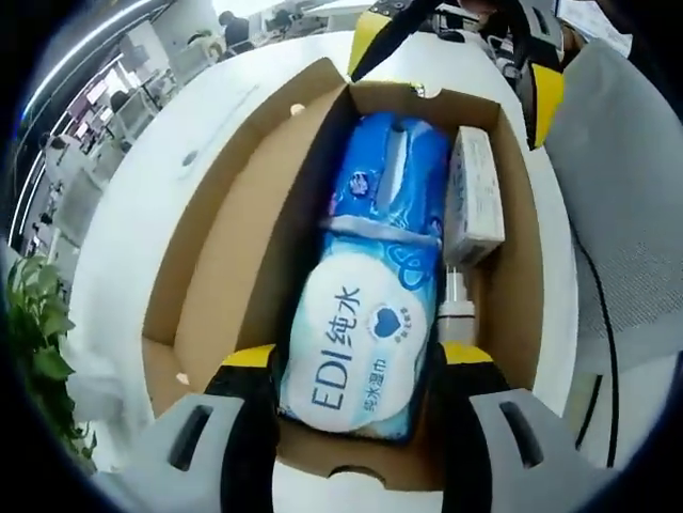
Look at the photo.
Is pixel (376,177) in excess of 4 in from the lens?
Yes.
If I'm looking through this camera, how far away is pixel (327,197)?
6.8 in, roughly.
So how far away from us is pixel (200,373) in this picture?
I'd say 4.4 in.
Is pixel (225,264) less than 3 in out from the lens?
No.
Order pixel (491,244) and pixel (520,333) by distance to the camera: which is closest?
Looks like pixel (520,333).
